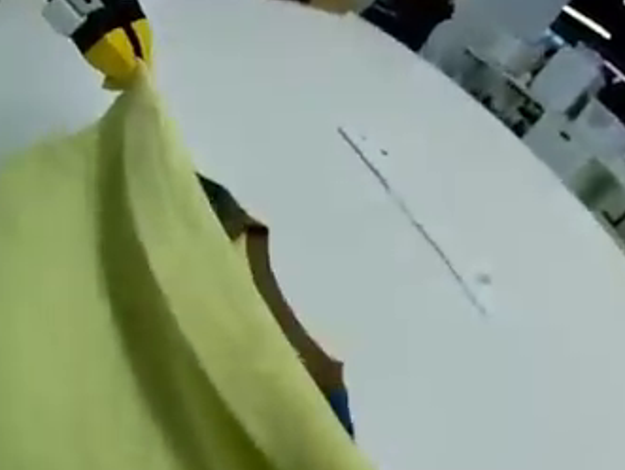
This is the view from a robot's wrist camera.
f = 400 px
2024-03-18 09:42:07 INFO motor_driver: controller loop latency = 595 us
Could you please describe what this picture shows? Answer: A yellow and black gripper tip holds up a yellow-green cloth over a white surface, with a partly hidden dark, brown and blue item behind the cloth and blurry clutter in the background.
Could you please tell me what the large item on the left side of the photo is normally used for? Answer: It looks like a cloth, which is normally used for wiping or covering things.
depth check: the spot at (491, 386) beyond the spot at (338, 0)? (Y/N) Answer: N
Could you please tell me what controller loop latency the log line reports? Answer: 595 us
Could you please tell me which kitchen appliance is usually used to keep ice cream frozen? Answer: A freezer
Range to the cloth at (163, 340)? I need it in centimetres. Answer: 17.7 centimetres
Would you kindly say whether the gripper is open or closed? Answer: Closed, pinching something
